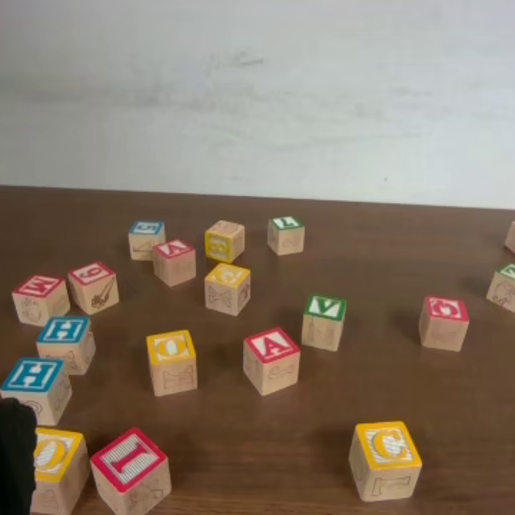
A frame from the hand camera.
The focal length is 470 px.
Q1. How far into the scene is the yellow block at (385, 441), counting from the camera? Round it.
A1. 26 centimeters

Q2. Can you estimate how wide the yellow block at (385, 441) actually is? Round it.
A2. 3 centimeters

